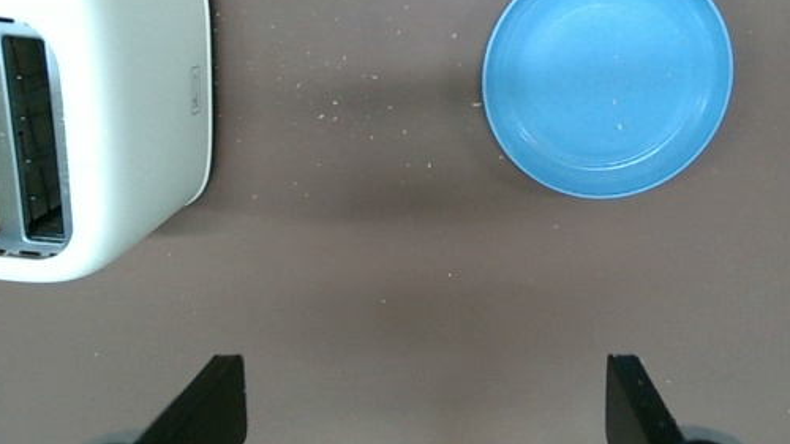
Q: Does the right side of the frame lie nearer to the toaster than the left side does?
A: no
Q: Would the toaster have to move leftward in the picture to reach its centre?
A: no
